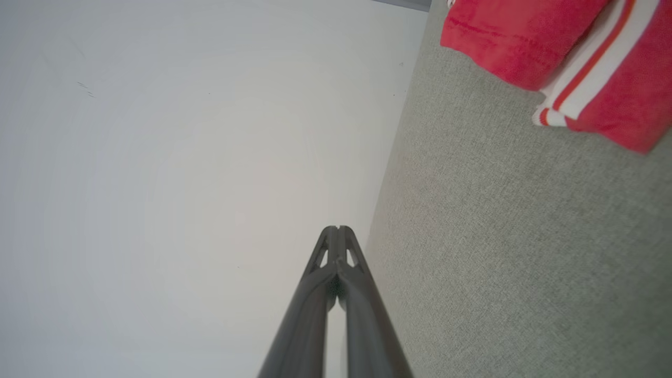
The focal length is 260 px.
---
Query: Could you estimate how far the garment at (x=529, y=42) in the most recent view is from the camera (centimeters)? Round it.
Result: ~12cm
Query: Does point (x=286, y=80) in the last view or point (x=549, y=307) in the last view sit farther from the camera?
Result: point (x=286, y=80) in the last view
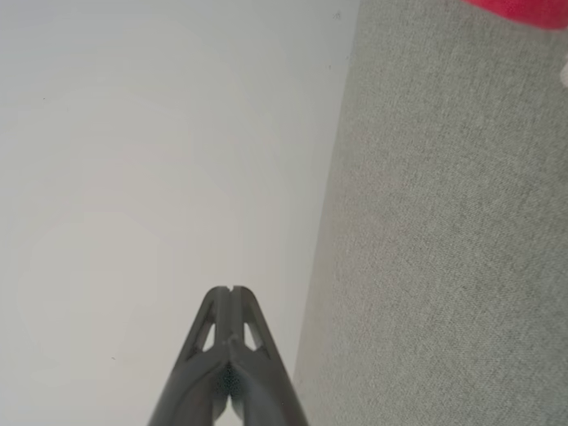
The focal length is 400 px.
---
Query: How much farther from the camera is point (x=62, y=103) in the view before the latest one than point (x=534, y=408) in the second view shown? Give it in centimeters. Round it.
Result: 37cm
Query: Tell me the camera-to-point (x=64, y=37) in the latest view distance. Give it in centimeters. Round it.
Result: ~52cm
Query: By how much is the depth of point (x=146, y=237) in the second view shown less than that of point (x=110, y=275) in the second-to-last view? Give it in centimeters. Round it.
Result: 11cm
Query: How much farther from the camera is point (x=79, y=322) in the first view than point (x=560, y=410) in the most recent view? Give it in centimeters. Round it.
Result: 61cm
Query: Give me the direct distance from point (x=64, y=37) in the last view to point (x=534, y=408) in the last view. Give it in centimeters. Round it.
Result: ~62cm
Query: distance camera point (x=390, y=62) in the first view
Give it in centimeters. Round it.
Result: ~58cm
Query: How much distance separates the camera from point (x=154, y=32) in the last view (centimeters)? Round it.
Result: ~55cm
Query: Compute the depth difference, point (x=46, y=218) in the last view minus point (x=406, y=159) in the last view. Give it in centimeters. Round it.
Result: ~33cm
